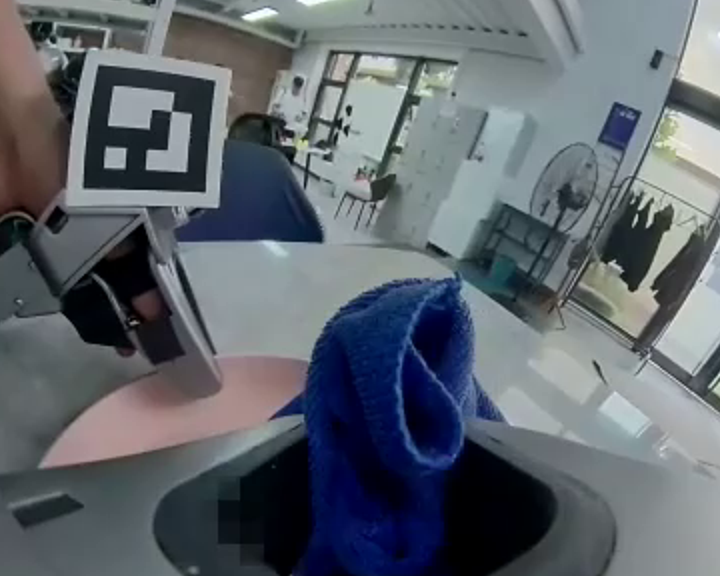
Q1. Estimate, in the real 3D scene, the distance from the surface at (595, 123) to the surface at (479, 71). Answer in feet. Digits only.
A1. 5.0

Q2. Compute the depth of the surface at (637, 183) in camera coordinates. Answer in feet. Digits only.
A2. 6.7

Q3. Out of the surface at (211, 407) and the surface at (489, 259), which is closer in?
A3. surface at (211, 407)

